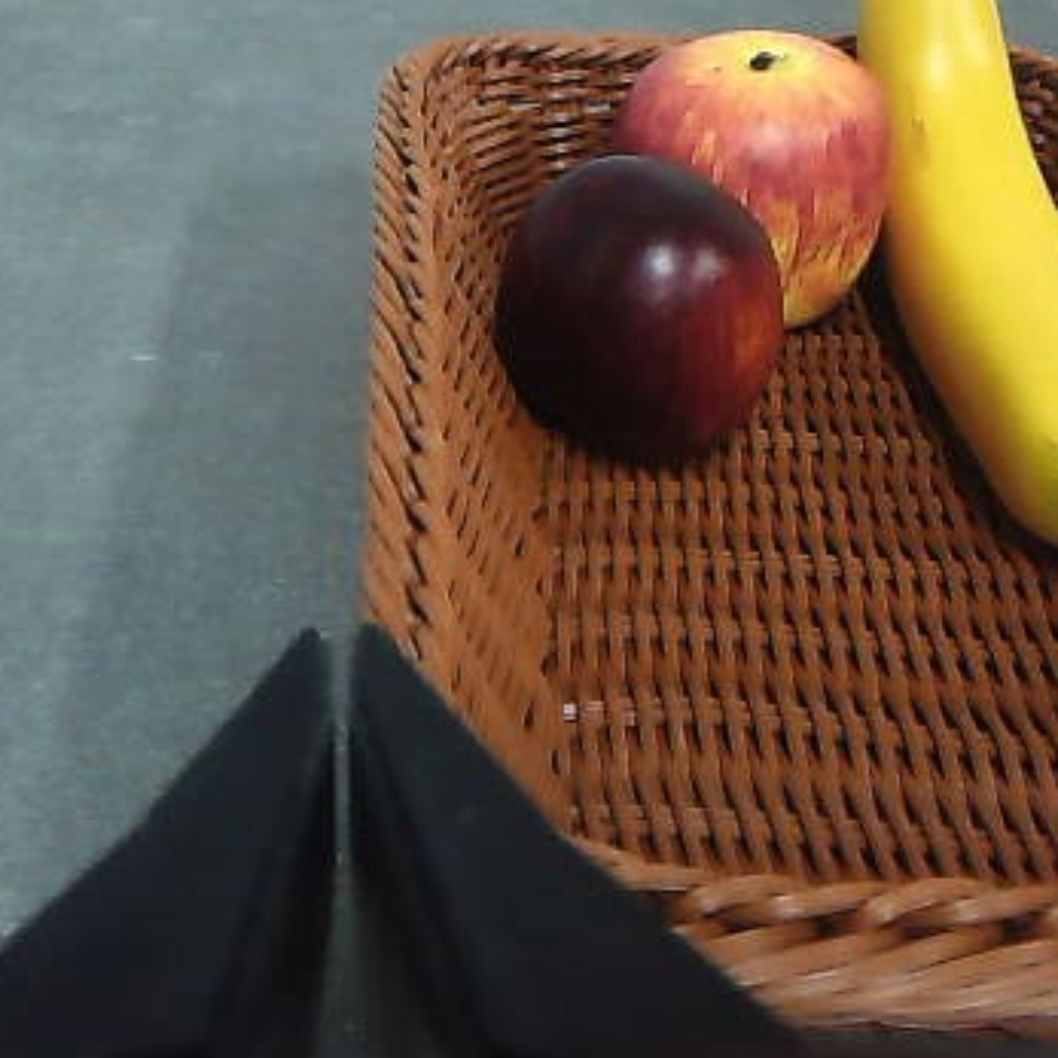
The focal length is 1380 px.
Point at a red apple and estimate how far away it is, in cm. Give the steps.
Location: (763, 150)
Edges: (682, 44), (870, 244)
Apparent size = √((870 − 682)² + (244 − 44)²) = 274 px
True size ≈ 6.9 cm
Distance = focal length × true size / apparent size = 1380 × 6.9 / 274 = 34.8 cm
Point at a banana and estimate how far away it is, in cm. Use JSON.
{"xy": [992, 214], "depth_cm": 32.9}
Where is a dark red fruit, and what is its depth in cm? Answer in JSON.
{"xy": [641, 300], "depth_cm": 29.1}
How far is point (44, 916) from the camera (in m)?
0.08
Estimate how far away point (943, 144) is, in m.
0.34
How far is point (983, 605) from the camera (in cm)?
28.3
